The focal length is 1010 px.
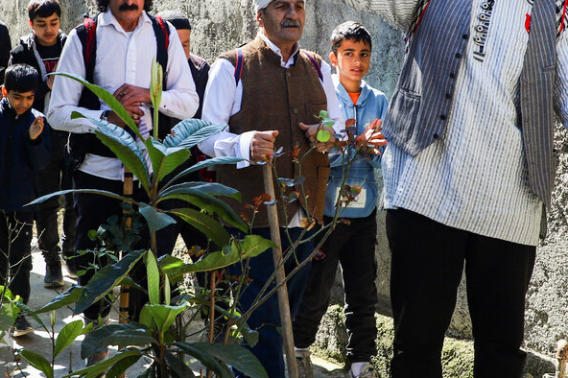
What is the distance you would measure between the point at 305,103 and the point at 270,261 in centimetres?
59

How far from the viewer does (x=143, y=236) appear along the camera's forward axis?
3.31 metres

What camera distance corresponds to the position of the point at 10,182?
14.8ft

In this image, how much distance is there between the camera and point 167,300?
2774 mm

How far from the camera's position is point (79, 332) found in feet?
9.62

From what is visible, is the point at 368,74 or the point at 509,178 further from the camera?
the point at 368,74

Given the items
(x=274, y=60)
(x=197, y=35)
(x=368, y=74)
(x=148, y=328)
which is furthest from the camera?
(x=197, y=35)

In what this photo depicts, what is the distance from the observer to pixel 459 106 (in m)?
3.09

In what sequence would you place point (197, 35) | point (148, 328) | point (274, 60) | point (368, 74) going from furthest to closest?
1. point (197, 35)
2. point (368, 74)
3. point (274, 60)
4. point (148, 328)

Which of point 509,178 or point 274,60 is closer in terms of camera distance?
point 509,178

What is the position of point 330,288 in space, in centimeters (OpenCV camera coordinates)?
(19, 40, 420)

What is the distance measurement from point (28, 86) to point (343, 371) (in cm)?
191

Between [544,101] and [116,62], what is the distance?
179 centimetres

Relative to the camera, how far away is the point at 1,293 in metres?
3.58

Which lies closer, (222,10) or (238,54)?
(238,54)

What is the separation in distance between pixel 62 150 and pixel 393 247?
7.34ft

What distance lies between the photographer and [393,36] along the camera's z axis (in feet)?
13.8

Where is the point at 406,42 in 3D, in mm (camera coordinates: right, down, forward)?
(392, -472, 3269)

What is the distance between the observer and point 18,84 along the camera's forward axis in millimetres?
4543

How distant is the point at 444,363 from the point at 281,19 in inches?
58.8

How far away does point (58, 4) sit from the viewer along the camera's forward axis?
526 centimetres

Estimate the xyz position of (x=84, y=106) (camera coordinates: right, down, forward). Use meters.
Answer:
(-0.80, -0.33, 4.00)

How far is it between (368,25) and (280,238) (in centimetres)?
123
